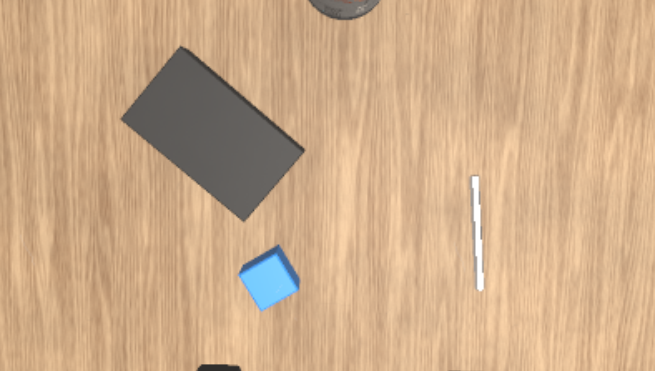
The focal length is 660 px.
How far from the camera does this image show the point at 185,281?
0.431 m

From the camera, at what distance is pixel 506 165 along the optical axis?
422 mm

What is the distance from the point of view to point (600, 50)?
41.4 cm

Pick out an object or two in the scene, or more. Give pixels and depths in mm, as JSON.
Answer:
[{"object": "box", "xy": [213, 133], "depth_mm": 394}, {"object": "block", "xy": [270, 278], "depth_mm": 403}]

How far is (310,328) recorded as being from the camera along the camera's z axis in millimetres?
435

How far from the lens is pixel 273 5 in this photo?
0.409 meters

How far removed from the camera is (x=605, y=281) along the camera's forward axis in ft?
1.418

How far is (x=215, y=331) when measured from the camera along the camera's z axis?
17.12 inches

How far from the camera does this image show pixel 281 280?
1.322 ft
